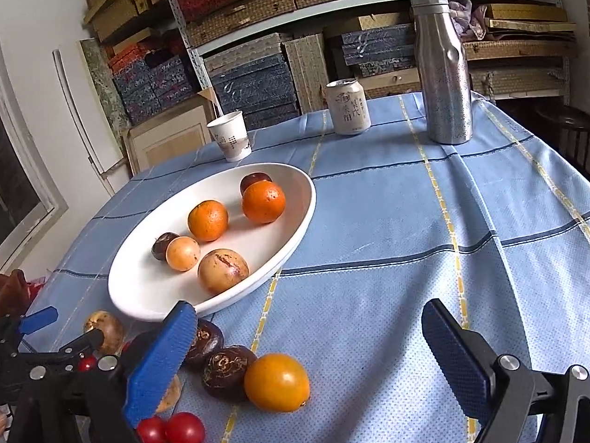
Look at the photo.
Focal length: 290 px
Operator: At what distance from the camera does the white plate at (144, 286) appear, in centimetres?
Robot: 27.5 centimetres or so.
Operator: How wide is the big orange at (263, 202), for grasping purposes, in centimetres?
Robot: About 4.6 centimetres across.
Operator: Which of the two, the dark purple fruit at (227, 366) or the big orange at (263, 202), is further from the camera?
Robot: Farther: the big orange
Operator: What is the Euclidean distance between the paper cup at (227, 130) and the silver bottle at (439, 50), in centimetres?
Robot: I'd say 37.8 centimetres.
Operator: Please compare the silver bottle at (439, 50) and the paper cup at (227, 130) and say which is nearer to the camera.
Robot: Going with the silver bottle.
